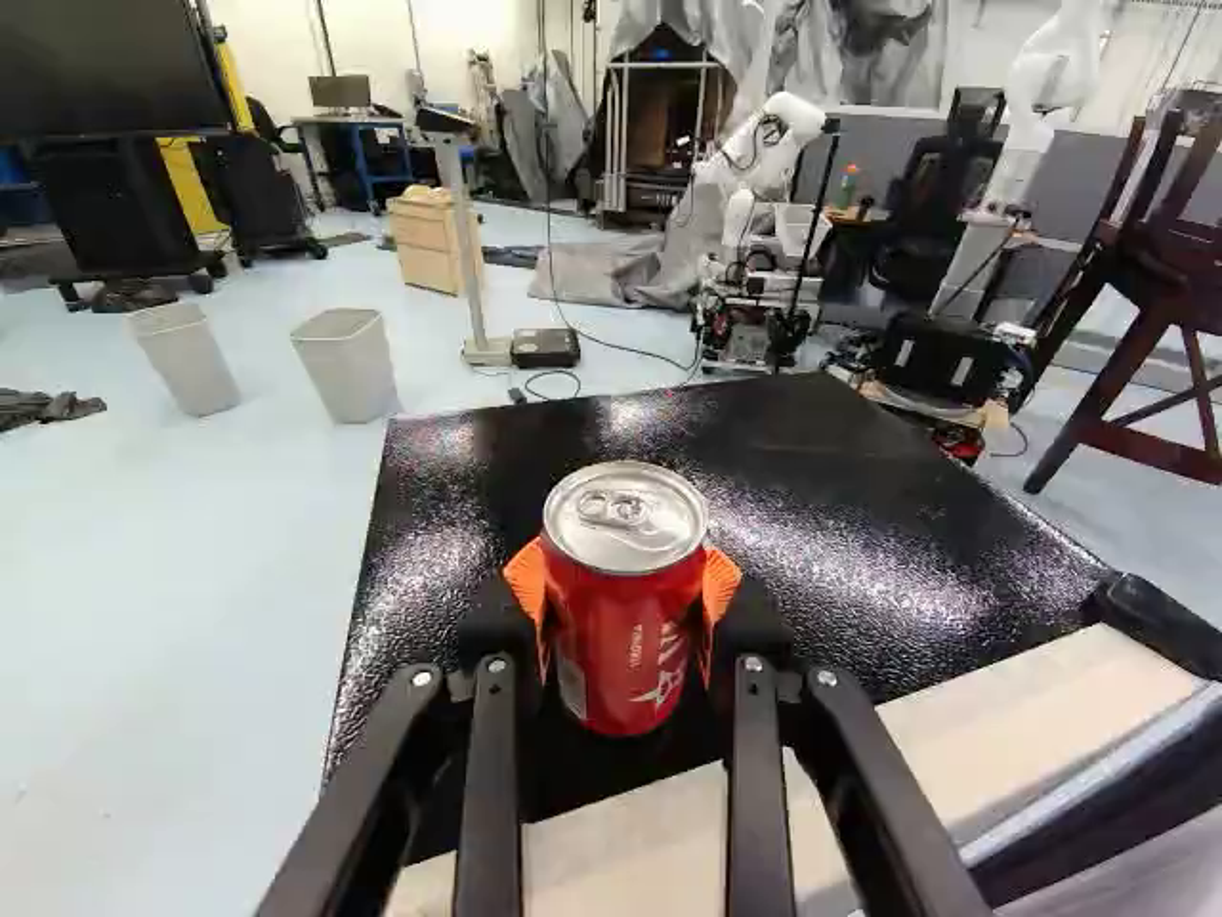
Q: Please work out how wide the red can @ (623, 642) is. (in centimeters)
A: I'd estimate 5.1 cm.
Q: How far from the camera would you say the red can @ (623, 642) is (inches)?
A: 6.5 in, roughly.
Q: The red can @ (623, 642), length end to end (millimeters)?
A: 117 mm or so.
